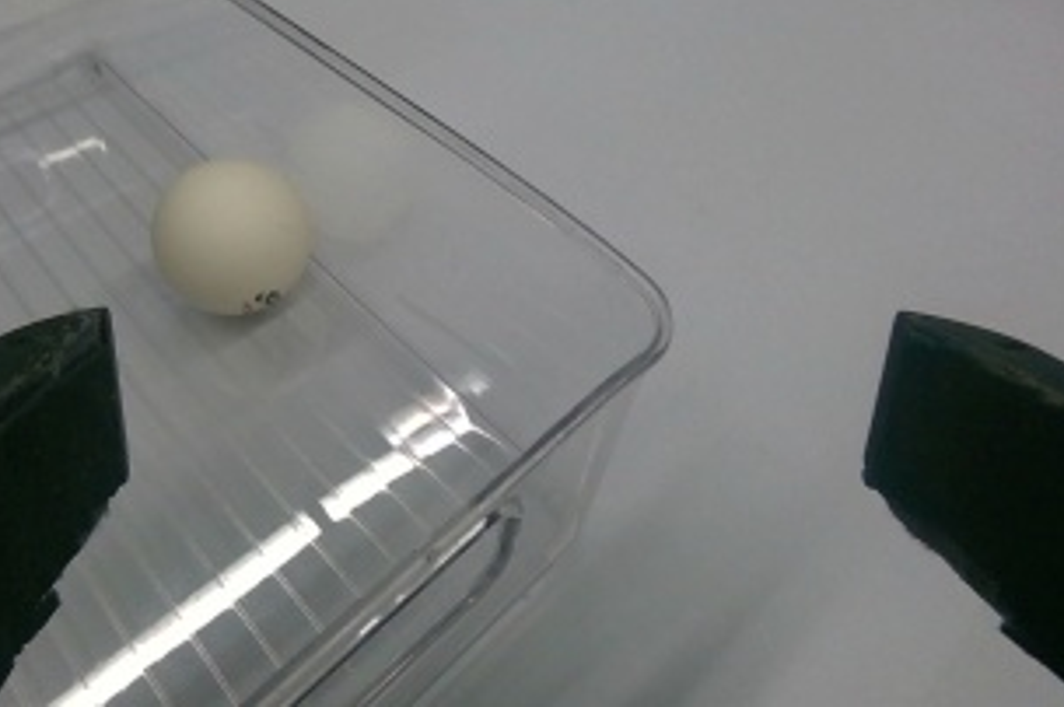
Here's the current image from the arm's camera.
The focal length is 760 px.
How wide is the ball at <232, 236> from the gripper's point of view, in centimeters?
4.2 cm
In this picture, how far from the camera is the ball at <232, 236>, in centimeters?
19.4 cm
